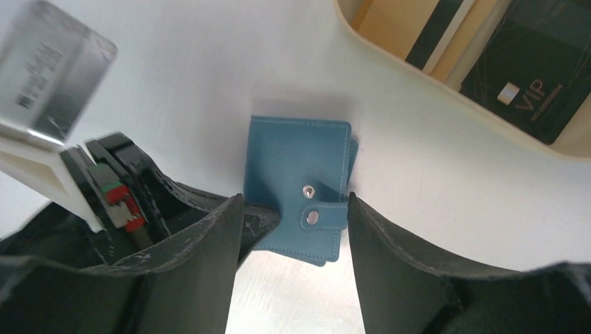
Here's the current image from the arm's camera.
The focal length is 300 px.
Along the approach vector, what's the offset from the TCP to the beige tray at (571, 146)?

~0.039 m.

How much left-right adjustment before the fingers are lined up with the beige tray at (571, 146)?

0.164 m right.

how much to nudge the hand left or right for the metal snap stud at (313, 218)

0.013 m right.

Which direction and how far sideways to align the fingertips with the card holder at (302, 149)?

0.005 m right.

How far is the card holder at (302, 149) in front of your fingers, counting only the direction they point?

~0.061 m.

